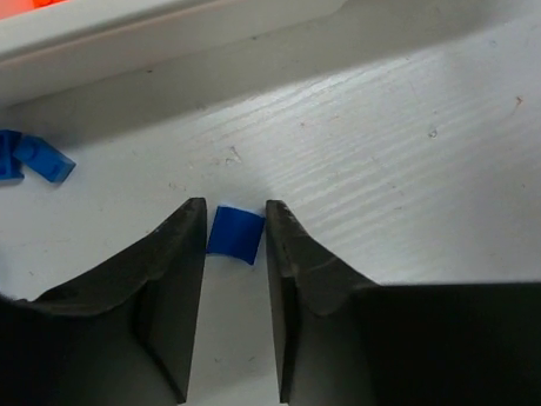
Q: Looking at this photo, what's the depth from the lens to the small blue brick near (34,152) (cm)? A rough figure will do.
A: 14
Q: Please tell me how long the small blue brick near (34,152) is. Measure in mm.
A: 17
